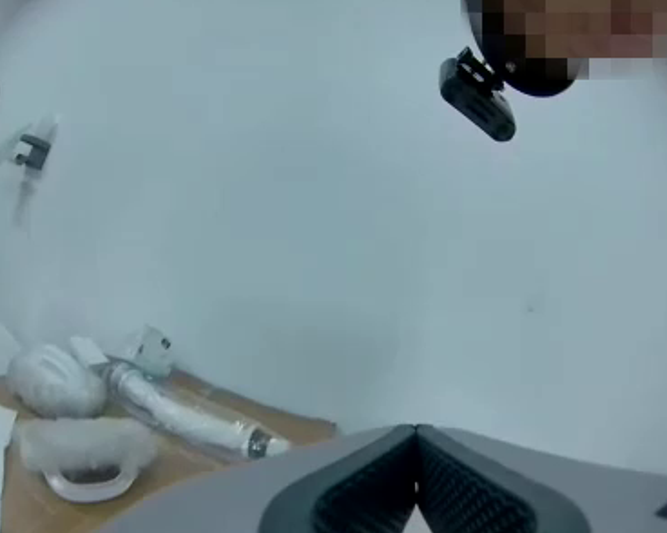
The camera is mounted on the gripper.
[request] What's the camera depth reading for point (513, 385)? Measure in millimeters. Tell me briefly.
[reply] 526 mm, roughly.
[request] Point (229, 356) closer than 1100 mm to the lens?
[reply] Yes.
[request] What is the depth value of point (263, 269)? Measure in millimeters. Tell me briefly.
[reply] It's roughly 629 mm from the lens.
